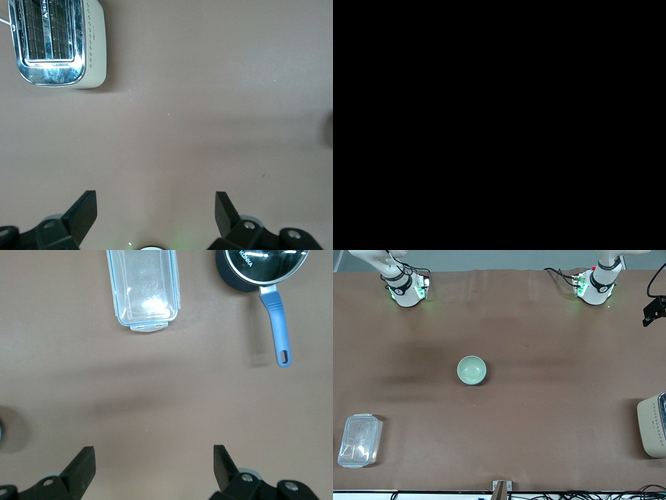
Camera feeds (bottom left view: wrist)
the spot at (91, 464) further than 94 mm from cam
Yep.

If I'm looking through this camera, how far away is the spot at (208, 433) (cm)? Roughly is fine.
It's roughly 55 cm from the lens.

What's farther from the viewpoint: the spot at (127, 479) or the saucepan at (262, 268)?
The spot at (127, 479) is the farther one.

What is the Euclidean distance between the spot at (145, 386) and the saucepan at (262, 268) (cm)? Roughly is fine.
Roughly 37 cm.

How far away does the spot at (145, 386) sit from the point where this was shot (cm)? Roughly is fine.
I'd say 52 cm.

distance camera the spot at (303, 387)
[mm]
About 528 mm from the camera.

